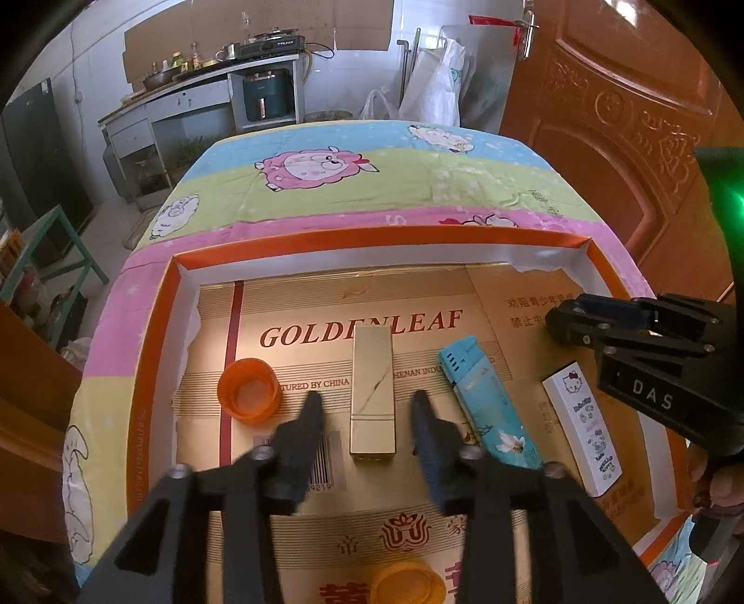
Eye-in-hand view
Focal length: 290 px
Would shoving the blue lighter rightward bring it closer to the middle of the picture?
a: no
b: yes

a

Would a block dropped immediately to the image-left of the orange cap near (249, 390) crowd the space between the orange cap near (249, 390) and the blue lighter?
a: yes
b: no

b

Assuming grippers parked at each side edge of the image and the closer one picks things up, will the right gripper pick up the white cartoon-cat box near (584, 428)?
a: no
b: yes

b

